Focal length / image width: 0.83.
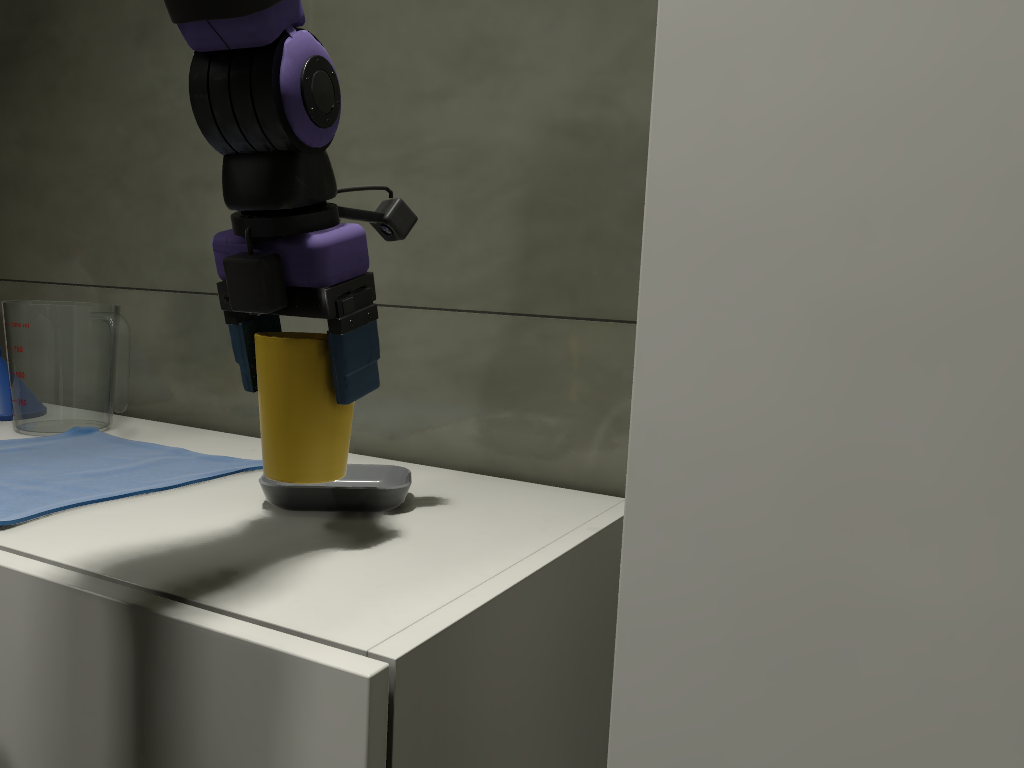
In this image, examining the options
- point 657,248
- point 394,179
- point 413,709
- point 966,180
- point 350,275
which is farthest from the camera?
point 394,179

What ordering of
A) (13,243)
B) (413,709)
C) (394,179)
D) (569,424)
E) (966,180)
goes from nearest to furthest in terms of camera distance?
(966,180)
(413,709)
(569,424)
(394,179)
(13,243)

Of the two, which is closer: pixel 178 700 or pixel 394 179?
pixel 178 700

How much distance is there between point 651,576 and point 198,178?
816 millimetres

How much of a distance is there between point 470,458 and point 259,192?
1.334 feet

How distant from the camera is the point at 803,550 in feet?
1.241

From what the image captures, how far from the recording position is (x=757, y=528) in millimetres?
387

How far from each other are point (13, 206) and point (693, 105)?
1102 millimetres

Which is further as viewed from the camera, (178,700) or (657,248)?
(178,700)

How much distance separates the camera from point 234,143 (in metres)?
0.536

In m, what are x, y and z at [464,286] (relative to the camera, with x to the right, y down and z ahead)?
(-0.048, -0.098, 0.861)

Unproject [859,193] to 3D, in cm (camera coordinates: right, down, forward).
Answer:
(14.4, -7.9, 35.7)

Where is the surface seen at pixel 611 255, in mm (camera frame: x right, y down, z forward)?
(91, -118, 788)

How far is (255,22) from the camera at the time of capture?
19.33 inches

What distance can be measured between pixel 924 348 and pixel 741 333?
74mm

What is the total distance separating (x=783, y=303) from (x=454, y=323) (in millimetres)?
527

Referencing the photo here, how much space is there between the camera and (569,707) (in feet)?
2.179

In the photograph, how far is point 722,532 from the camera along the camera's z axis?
1.293 feet

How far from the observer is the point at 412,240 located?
2.903 feet

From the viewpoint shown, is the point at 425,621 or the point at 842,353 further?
the point at 425,621

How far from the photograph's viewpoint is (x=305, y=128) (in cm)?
52.6

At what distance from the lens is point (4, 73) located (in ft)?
3.804

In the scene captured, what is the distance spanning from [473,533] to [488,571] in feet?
0.287
